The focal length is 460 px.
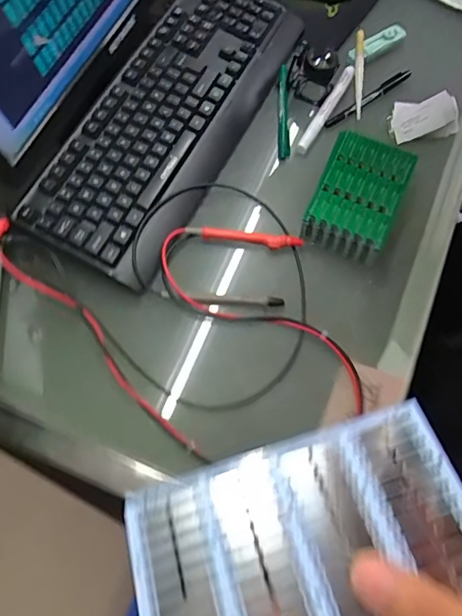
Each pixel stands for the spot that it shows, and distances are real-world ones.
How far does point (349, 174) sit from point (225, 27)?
25.8cm

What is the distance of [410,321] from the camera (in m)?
0.491

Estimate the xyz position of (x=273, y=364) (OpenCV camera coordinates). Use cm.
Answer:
(4.3, 5.8, 47.2)

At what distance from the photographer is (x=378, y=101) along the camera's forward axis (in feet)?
1.899

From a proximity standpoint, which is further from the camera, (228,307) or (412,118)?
(412,118)

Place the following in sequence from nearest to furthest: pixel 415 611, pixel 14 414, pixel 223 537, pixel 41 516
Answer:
pixel 415 611 → pixel 223 537 → pixel 14 414 → pixel 41 516

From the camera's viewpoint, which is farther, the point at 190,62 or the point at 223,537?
the point at 190,62

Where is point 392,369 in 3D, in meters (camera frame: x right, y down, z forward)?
(0.166, 0.063, 0.473)

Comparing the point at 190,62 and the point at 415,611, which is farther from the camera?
the point at 190,62

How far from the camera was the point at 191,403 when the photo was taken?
45.9cm

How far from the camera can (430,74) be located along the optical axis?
57.7 cm

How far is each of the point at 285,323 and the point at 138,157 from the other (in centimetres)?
24.5

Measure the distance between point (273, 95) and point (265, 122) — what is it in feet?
0.117

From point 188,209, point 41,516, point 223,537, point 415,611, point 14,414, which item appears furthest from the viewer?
point 41,516

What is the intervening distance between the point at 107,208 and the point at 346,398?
0.321m

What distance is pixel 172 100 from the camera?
21.11 inches

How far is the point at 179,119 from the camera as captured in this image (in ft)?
1.738

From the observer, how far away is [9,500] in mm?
614

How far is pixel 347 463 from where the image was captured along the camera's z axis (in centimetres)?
20.3

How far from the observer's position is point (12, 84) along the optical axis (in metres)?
0.674

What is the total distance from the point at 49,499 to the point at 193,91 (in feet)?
1.877

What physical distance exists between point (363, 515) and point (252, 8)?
2.010 ft

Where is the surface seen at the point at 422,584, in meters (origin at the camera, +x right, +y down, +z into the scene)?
(0.070, 0.101, 0.168)
